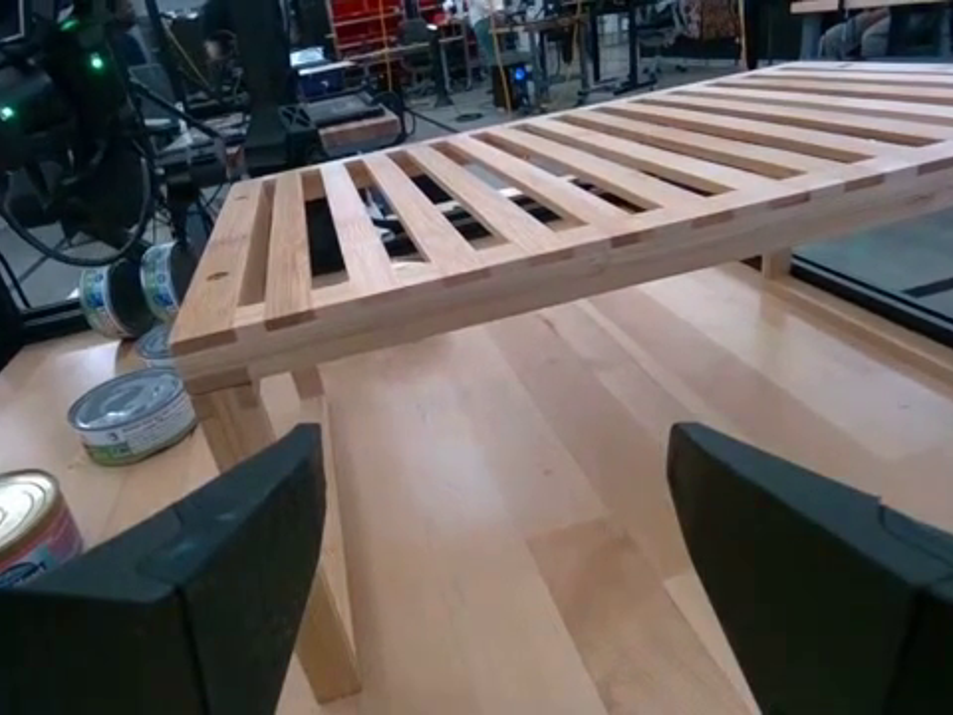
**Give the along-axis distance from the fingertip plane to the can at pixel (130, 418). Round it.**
~0.33 m

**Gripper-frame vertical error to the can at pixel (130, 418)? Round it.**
0.15 m down

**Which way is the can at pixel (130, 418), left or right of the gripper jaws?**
Left

